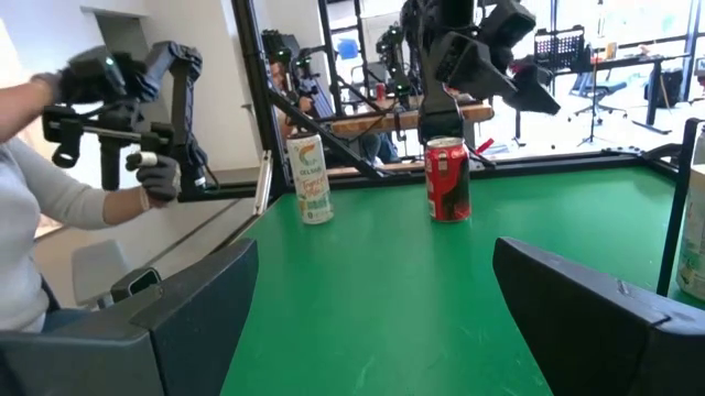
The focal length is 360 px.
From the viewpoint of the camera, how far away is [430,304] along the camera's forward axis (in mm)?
385

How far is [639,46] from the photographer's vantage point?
10.926 feet

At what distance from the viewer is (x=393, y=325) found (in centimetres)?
36.3

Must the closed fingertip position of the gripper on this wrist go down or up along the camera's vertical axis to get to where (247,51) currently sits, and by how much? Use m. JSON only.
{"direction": "up", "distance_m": 0.310}

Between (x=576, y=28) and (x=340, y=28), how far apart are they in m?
2.247

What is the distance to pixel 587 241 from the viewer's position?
451 millimetres

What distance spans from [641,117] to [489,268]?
4137 mm

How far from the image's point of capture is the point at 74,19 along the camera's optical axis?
336.8cm

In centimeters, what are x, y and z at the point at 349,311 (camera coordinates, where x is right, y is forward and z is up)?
(-0.1, 39.3, -12.5)

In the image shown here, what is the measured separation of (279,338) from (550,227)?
15.55 inches

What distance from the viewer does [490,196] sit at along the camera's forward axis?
25.60 inches

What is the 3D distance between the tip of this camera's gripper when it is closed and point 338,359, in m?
0.257

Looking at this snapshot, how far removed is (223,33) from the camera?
3919 millimetres

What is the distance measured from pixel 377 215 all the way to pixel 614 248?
35.0 centimetres

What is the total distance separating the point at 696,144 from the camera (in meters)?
0.268

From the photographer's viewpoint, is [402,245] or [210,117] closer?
[402,245]

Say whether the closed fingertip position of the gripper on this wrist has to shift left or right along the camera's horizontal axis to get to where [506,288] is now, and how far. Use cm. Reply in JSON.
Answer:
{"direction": "right", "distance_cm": 3.3}

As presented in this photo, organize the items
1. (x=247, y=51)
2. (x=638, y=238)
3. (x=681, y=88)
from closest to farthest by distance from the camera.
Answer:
(x=638, y=238), (x=247, y=51), (x=681, y=88)

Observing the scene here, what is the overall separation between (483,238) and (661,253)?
0.642ft

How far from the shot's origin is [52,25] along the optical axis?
3.158m

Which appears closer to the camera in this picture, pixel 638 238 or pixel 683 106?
pixel 638 238

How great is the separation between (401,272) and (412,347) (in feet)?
0.442

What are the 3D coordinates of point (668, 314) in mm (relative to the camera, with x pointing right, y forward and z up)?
(55, 61, -20)

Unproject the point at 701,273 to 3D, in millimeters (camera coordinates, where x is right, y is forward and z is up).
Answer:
(310, 314, -66)

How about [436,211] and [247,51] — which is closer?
[436,211]

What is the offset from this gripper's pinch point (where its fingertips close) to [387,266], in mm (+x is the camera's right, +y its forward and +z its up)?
(37, 364, -72)

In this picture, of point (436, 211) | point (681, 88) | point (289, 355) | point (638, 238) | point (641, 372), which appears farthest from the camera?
point (681, 88)
